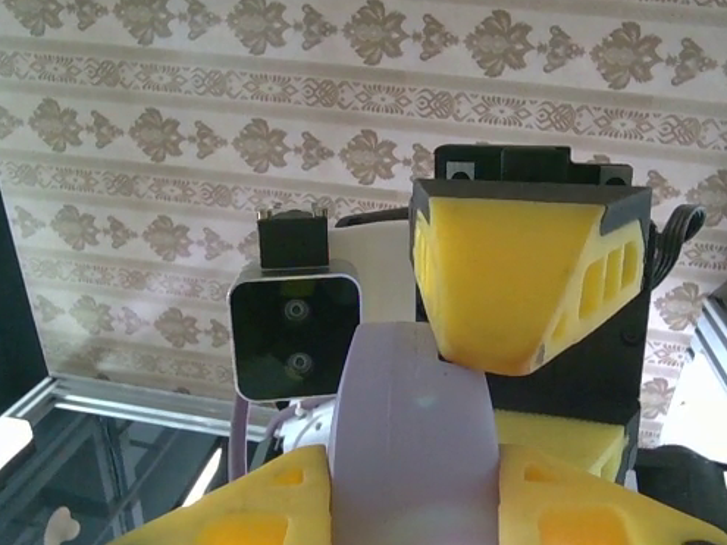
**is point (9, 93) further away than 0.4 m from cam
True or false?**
true

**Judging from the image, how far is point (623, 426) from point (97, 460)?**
The distance from point (623, 426) to point (97, 460) is 4.146 m.

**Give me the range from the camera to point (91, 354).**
Looking through the camera, point (91, 354) is about 0.920 m away.

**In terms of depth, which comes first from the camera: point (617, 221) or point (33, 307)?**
Looking at point (617, 221) and point (33, 307), the camera sits closer to point (617, 221).

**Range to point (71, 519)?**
The range from the camera to point (71, 519) is 3.423 m.

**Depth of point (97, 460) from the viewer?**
Point (97, 460) lies at roughly 3.741 m from the camera.

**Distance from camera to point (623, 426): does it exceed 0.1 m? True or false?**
true

